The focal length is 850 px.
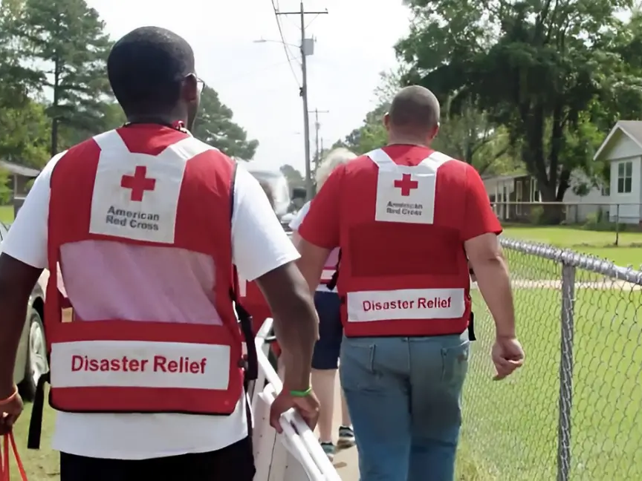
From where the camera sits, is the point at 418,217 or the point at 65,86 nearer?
the point at 418,217

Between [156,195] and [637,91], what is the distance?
153ft

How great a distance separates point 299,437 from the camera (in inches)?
89.6

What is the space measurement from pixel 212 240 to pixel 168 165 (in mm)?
217

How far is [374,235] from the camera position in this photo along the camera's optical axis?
3.26 meters

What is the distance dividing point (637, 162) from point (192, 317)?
4071 centimetres

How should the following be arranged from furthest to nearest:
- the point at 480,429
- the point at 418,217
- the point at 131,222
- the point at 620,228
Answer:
the point at 620,228
the point at 480,429
the point at 418,217
the point at 131,222

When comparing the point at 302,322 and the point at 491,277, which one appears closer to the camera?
the point at 302,322

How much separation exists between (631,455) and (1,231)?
4670mm

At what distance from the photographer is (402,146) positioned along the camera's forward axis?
11.2ft

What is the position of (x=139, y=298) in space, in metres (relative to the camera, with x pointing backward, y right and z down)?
(-2.12, -0.46, 0.15)

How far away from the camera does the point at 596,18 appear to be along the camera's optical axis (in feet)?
147

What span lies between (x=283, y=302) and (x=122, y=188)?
498 mm

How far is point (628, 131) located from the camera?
3963cm

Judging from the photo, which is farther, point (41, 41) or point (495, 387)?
point (41, 41)

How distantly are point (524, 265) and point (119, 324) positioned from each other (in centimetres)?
413

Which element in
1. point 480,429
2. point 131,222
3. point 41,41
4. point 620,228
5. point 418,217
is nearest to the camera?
point 131,222

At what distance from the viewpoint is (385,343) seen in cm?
327

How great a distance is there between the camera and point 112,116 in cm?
6230

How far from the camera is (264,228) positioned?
7.07 feet

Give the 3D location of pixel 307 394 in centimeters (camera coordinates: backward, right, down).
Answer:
(-230, -4, 42)

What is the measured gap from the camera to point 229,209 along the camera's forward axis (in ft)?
6.97

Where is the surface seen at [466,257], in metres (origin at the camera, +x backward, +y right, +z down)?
(-3.36, 0.58, 0.07)
